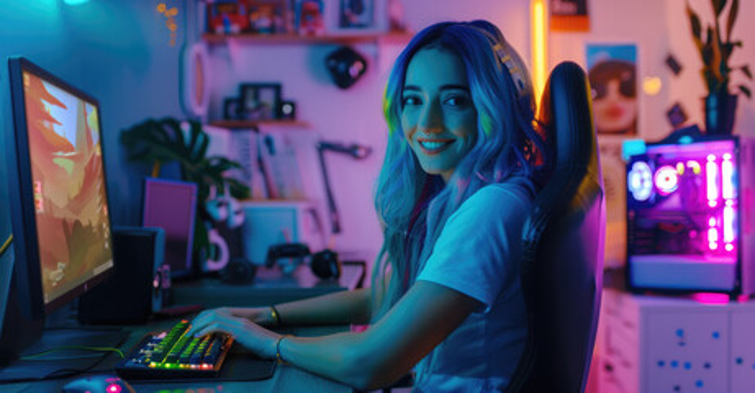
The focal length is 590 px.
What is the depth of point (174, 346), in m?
0.92
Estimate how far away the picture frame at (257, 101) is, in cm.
287.1
